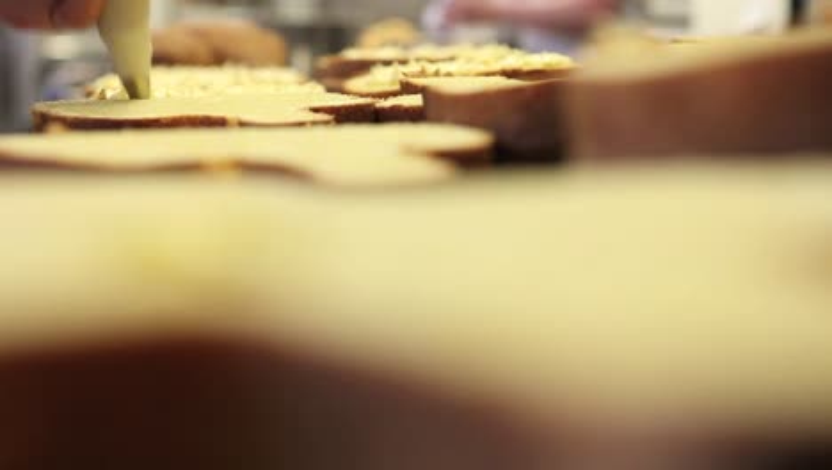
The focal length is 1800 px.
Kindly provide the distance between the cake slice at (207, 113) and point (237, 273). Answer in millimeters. Roughly 496 millimetres.
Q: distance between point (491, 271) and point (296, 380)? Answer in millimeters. Roughly 90 millimetres.
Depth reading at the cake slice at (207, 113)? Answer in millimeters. Roughly 1191 millimetres.
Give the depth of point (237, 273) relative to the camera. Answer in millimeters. Roughly 709 millimetres.
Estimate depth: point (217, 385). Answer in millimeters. Roughly 694 millimetres.
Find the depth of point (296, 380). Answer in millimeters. Roughly 690 millimetres.
